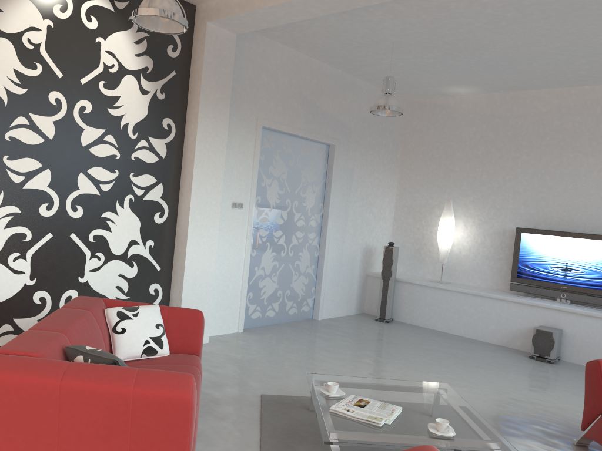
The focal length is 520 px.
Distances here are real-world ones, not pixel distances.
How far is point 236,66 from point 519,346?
4923 mm

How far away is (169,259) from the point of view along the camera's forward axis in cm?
538

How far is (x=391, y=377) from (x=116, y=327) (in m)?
2.69

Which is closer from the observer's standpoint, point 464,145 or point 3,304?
point 3,304

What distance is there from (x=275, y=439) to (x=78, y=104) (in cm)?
321

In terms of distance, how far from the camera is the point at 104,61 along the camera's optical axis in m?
4.66

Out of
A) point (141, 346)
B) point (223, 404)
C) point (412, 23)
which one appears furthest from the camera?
point (412, 23)

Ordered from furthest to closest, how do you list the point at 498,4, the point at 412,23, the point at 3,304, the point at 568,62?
the point at 568,62 > the point at 412,23 > the point at 498,4 > the point at 3,304

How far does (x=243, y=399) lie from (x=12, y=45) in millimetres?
3308

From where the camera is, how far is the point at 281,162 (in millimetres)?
6631

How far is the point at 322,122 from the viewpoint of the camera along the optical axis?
23.1 ft

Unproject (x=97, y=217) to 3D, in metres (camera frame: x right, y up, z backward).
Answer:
(-1.85, 0.07, -4.74)

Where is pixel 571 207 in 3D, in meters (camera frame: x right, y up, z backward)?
(3.58, 0.24, -6.91)

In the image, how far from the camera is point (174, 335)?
3.82m

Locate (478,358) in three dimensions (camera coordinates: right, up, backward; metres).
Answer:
(2.06, -1.54, -6.04)

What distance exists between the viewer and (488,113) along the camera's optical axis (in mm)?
7680

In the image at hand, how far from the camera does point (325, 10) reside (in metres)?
4.62

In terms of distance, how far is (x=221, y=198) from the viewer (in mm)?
5565

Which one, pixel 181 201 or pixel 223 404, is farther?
pixel 181 201

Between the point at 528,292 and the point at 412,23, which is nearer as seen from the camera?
the point at 412,23

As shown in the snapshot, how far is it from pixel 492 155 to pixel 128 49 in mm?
5243

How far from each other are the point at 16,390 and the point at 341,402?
1.87 metres

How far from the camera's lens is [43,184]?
436 centimetres
